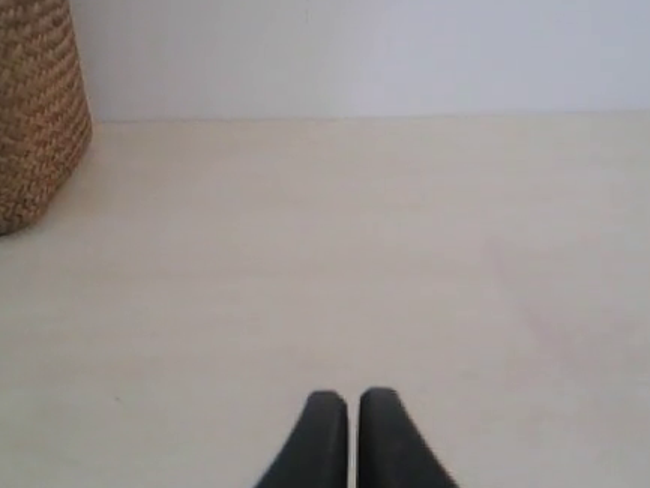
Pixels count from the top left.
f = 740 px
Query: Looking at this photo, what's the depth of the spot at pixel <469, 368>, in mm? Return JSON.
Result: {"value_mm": 412}
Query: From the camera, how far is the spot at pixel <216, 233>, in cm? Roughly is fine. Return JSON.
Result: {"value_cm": 55}
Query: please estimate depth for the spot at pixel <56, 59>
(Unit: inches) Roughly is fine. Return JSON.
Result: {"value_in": 21}
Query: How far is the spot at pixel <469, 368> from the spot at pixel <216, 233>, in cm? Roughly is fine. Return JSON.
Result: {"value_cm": 22}
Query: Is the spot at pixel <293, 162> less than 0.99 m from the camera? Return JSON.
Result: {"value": true}
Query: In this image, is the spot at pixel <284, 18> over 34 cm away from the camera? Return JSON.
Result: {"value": true}
